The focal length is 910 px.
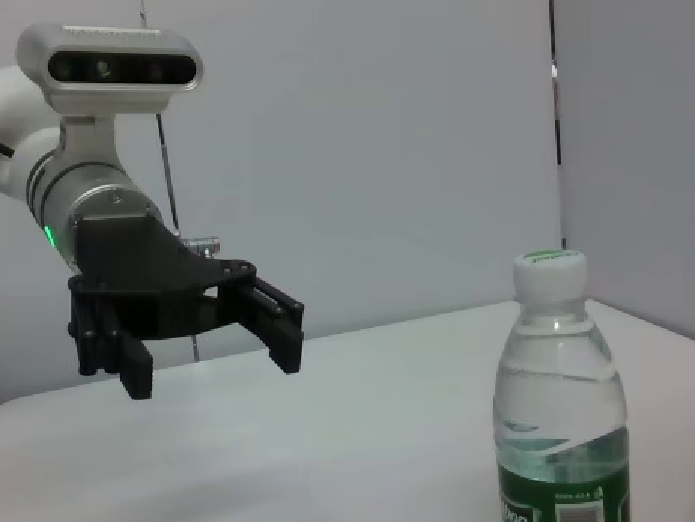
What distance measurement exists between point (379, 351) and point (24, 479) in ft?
1.128

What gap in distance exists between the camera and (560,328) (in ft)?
1.345

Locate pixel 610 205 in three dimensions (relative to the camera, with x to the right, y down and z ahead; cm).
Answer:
(25.5, -5.4, 90.2)

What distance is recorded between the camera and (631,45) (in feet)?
2.718

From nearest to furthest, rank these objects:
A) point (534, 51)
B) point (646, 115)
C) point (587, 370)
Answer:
1. point (587, 370)
2. point (646, 115)
3. point (534, 51)

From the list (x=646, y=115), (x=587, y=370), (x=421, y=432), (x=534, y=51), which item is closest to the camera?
(x=587, y=370)

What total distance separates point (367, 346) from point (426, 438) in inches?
8.71

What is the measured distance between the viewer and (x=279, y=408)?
2.467 ft

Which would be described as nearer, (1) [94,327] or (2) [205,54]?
(1) [94,327]

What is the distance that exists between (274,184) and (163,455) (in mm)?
312

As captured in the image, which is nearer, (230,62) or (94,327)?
(94,327)

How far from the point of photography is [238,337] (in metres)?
0.917

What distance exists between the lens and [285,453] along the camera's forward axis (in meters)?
0.665

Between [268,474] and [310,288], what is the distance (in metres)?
0.316

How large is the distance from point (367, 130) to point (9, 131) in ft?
1.332

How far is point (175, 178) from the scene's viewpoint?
867mm

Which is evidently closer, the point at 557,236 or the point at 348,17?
the point at 348,17

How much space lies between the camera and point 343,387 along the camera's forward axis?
2.572 ft

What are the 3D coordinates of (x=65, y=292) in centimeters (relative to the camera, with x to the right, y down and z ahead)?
(-26.7, 3.0, 85.5)

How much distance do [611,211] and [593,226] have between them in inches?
1.54

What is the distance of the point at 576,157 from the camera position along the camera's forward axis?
0.941 m

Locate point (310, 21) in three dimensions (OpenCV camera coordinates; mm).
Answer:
(-35, -227, 867)

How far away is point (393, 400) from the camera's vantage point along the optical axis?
742mm
